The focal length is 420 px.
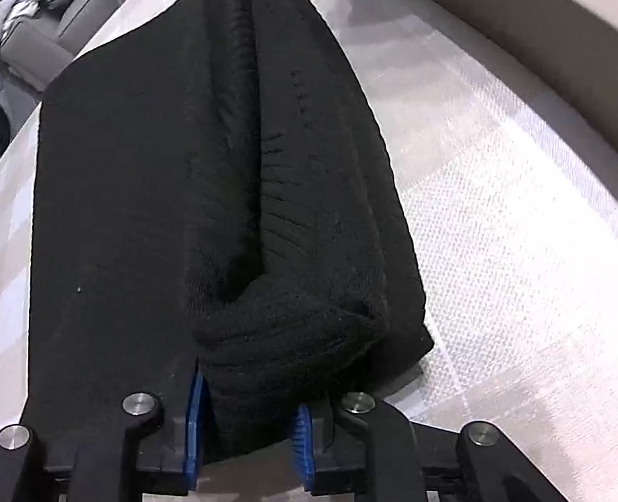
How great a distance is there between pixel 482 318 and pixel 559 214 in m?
0.047

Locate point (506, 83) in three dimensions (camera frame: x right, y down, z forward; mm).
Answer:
(90, -71, 158)

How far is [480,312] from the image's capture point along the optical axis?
141mm

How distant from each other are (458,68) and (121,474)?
19.8 cm

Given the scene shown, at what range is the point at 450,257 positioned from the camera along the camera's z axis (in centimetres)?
15.3

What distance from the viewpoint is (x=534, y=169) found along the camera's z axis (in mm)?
142

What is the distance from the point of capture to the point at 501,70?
0.527 feet

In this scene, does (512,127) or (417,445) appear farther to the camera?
(512,127)

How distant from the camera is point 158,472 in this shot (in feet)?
0.200

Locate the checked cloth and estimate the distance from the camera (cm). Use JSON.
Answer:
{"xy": [530, 266], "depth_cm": 13.4}

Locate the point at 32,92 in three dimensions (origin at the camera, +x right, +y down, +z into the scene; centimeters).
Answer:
(-127.0, -74.0, 150.7)

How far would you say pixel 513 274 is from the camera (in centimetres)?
13.7

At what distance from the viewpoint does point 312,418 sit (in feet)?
0.257

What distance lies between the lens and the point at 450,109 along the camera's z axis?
0.560 ft

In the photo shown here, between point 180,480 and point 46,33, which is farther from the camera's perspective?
point 46,33

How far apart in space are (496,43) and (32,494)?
0.745 ft

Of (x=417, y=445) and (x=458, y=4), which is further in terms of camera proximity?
(x=458, y=4)

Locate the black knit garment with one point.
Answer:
(226, 165)

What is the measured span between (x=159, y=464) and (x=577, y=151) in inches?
6.52
